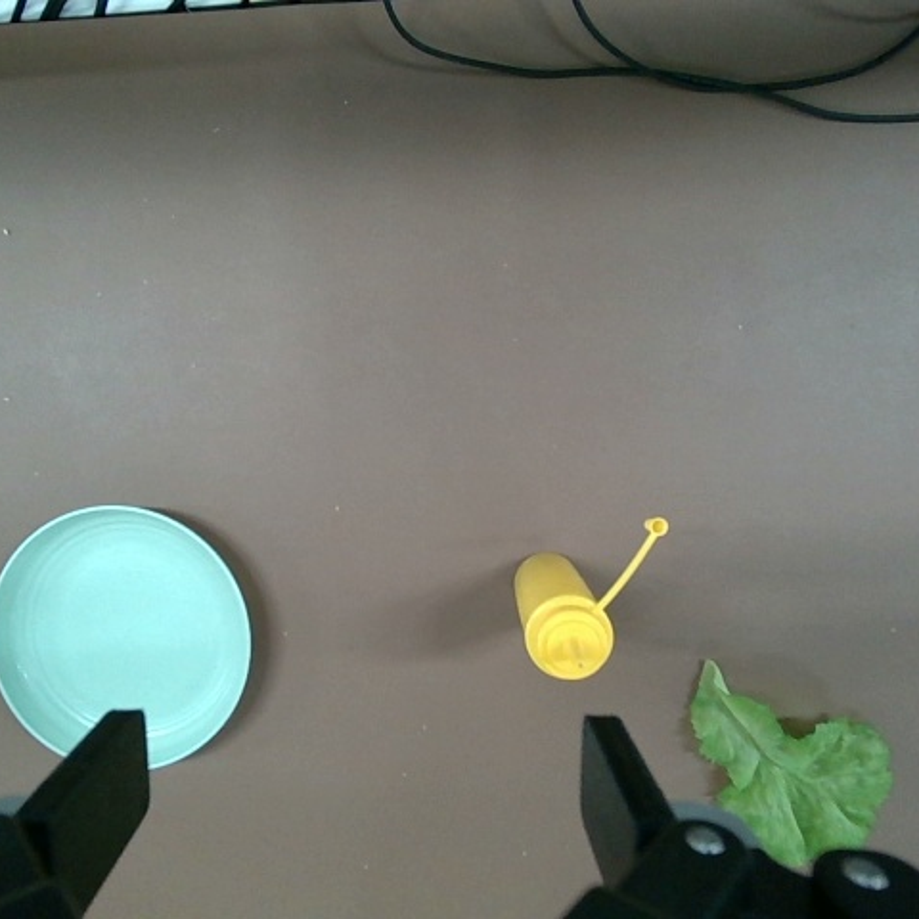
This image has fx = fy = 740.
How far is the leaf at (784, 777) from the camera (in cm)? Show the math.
Actual span ≈ 13.8 cm
Endpoints: (699, 742), (876, 815)
Span in pixels = √((876 − 699)² + (815 − 742)²) = 191 px
Distance = focal length × actual span ÷ span in pixels = 740 × 13.8 ÷ 191 = 53.5 cm
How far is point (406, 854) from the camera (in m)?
0.56
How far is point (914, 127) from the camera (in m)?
0.51
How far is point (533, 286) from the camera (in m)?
0.53
